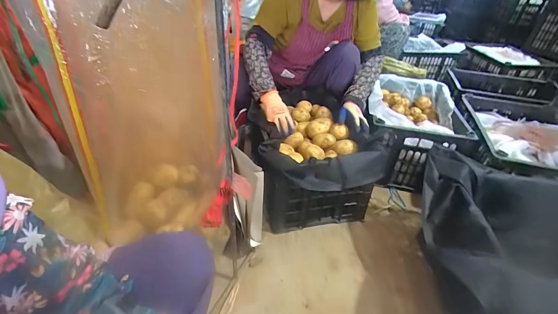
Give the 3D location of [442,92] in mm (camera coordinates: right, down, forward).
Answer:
(693, -274, 1163)

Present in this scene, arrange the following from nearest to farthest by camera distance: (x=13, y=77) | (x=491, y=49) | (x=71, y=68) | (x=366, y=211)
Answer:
(x=71, y=68) < (x=13, y=77) < (x=366, y=211) < (x=491, y=49)

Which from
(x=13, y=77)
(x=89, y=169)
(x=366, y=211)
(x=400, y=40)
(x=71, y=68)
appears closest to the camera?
(x=71, y=68)

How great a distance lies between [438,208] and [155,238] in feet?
2.176

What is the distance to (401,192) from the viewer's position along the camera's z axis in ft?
3.420

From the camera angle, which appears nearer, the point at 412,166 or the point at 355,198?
the point at 355,198

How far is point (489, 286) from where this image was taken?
487 millimetres

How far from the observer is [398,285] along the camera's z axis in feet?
2.504

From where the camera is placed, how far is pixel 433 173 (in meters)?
0.735

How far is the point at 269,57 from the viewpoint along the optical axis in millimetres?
966

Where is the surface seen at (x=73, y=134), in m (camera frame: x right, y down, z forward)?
(-0.382, -0.042, 0.507)

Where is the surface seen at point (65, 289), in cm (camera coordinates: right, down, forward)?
(-19.1, 11.9, 24.4)

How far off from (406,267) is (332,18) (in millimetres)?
832

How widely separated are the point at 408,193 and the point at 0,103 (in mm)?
1187

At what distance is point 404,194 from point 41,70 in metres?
1.086

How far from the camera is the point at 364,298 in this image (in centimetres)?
73.1

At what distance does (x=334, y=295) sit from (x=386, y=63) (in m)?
1.061

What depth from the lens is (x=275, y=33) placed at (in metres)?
0.993

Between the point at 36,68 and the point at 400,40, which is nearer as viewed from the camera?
the point at 36,68

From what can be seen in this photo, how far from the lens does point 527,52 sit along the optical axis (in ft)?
5.642

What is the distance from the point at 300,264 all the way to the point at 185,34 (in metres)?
0.663

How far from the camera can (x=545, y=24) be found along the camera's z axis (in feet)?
5.403

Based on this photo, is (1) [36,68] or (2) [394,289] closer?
(1) [36,68]
